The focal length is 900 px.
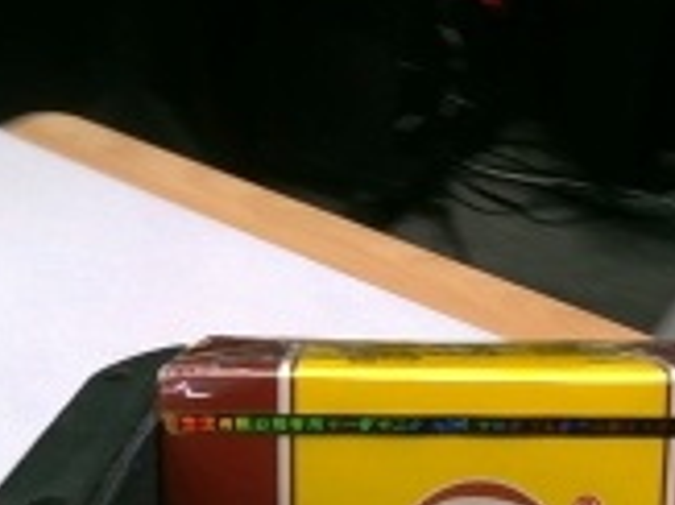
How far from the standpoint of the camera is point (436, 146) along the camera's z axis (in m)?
1.86

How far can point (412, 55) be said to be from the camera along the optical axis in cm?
165.6

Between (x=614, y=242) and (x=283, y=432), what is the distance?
1816 millimetres

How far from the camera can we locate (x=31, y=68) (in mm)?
1459

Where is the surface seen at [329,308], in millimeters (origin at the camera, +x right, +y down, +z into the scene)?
(-3, 29, 450)

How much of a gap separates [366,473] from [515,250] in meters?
1.73

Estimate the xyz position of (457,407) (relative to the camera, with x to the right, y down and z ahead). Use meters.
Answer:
(0.010, 0.013, 0.073)

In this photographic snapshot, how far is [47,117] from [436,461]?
2.096 ft

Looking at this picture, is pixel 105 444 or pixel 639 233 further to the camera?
pixel 639 233

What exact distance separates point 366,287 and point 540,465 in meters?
0.40

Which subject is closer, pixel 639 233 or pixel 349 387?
pixel 349 387

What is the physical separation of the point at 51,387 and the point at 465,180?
5.427 ft

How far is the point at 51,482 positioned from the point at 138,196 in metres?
0.48

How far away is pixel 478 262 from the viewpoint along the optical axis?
1714mm

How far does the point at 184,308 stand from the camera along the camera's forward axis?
1.466 ft

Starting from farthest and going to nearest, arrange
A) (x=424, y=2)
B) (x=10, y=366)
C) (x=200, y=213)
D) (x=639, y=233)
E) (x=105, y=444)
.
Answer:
1. (x=639, y=233)
2. (x=424, y=2)
3. (x=200, y=213)
4. (x=10, y=366)
5. (x=105, y=444)

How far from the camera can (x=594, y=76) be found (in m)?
1.84

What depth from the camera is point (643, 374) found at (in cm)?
7.3

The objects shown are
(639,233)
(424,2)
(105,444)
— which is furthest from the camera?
(639,233)

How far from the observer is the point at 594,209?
190.9cm

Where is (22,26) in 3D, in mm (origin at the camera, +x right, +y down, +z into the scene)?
(-472, -337, 1425)

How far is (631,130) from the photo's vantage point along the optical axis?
5.962 feet

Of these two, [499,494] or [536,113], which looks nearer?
[499,494]
